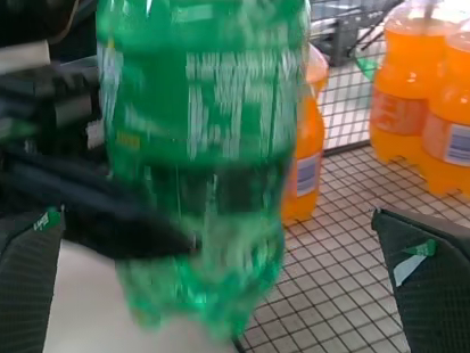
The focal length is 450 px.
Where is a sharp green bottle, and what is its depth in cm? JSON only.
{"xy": [183, 154], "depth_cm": 12.6}
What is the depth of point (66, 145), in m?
0.169
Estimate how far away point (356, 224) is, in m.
0.337
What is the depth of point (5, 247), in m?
0.073
